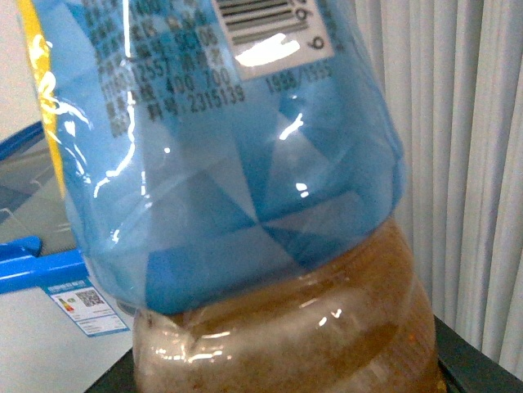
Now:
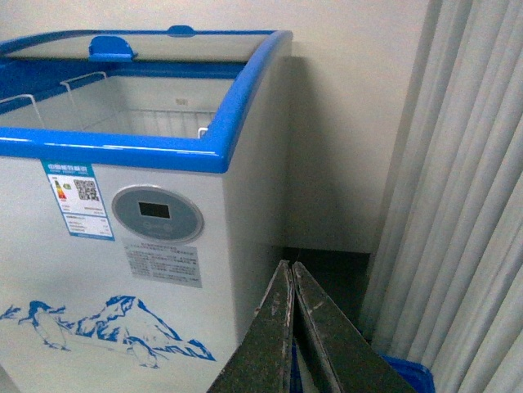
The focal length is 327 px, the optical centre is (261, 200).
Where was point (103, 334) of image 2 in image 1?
out of view
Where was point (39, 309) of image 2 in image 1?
out of view
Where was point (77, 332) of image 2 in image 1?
out of view
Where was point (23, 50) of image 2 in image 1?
out of view
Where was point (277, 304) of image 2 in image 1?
on the gripper
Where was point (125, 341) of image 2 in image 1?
out of view
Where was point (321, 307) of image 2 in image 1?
on the gripper
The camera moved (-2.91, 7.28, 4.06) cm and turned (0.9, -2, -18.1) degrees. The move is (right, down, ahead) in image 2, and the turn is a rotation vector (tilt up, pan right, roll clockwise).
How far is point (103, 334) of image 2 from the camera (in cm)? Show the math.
Same point in image 1: out of view, so can't triangulate
Depth ≈ 53.9 cm
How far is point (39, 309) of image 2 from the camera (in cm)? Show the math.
Same point in image 1: out of view, so can't triangulate
Depth ≈ 53.6 cm
